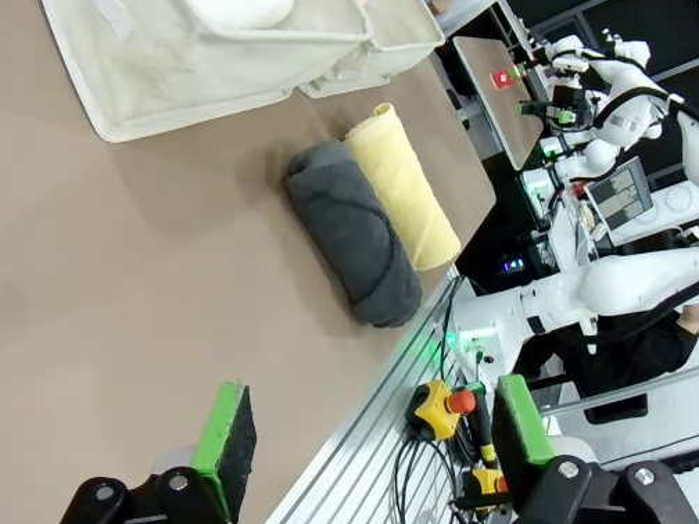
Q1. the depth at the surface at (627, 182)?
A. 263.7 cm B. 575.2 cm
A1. A

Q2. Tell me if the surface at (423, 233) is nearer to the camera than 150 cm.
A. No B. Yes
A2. B

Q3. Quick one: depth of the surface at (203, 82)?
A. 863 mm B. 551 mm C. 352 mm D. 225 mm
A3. C

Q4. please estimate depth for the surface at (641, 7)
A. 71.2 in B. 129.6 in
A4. B

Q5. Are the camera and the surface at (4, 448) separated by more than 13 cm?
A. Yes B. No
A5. A

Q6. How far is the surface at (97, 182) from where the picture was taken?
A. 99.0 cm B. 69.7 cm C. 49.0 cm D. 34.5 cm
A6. D

